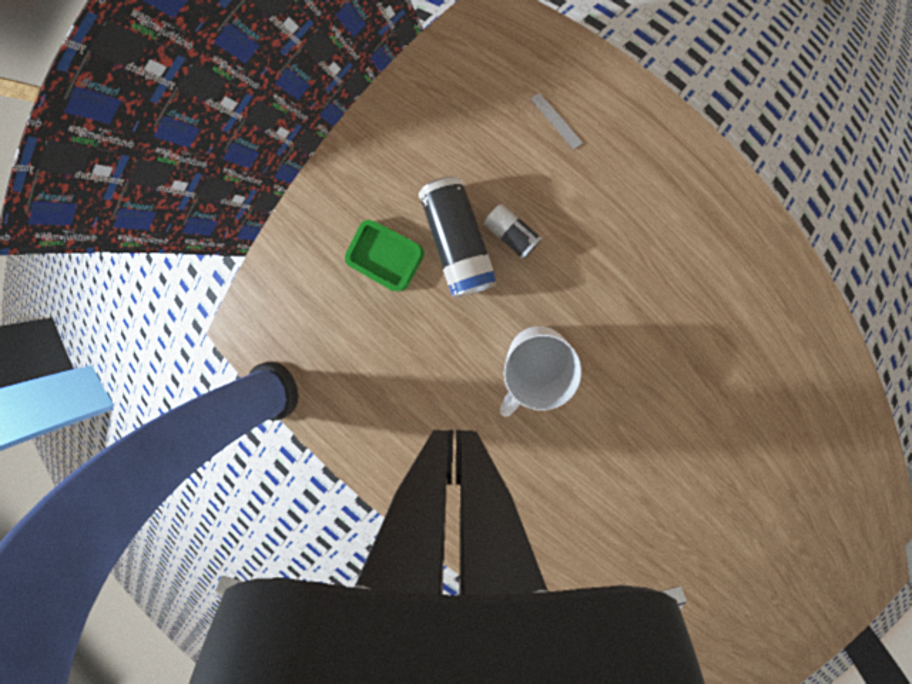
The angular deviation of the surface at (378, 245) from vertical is 90 deg.
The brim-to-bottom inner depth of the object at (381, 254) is 1.1 cm.
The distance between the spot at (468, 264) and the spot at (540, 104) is 23.2 cm.
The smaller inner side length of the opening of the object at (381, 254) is 5.0 cm.
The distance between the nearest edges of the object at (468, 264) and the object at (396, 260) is 2.2 cm.
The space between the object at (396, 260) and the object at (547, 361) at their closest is 14.5 cm.
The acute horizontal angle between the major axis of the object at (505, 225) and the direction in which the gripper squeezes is 41 deg.
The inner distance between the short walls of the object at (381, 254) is 7.6 cm.
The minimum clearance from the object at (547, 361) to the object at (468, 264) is 6.1 cm.
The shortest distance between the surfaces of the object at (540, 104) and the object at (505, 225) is 11.5 cm.
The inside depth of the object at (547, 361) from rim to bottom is 8.7 cm.
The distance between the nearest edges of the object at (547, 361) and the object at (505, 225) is 7.9 cm.
